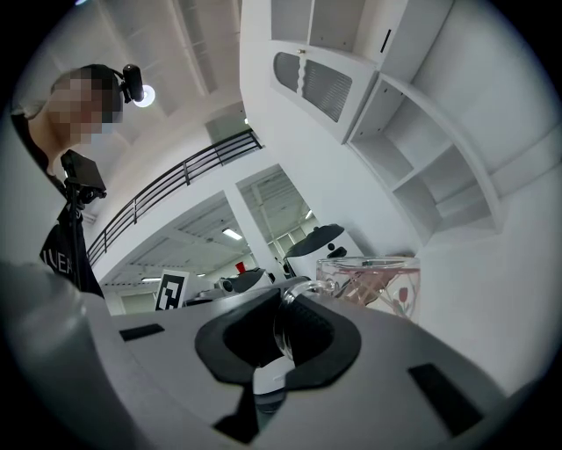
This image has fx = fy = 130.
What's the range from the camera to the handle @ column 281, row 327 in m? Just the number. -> 0.09
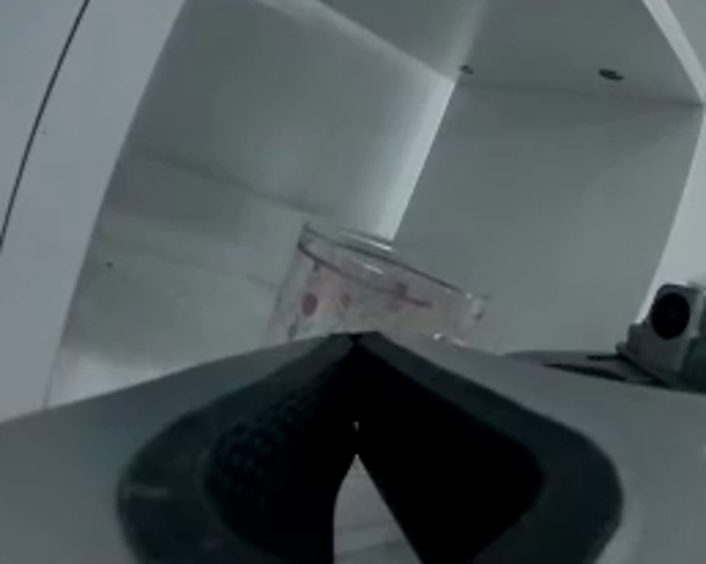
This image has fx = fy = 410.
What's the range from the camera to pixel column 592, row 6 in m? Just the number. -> 0.14
